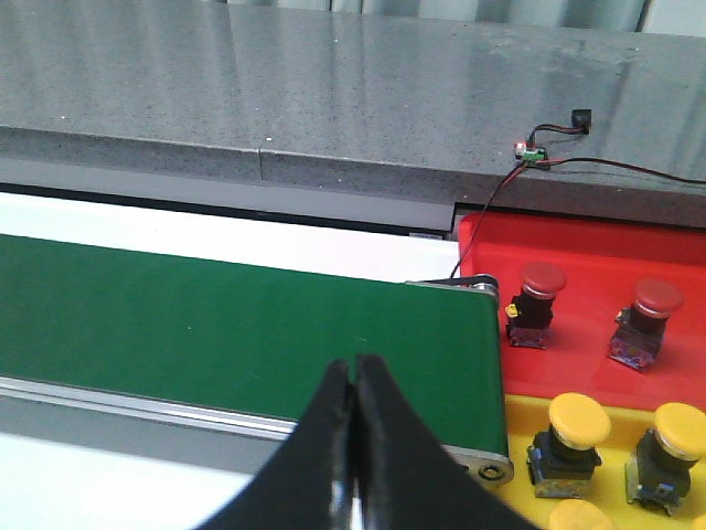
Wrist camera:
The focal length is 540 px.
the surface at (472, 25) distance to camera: 101.4 centimeters
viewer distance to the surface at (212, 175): 62.2 centimeters
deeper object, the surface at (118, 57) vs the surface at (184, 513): The surface at (118, 57)
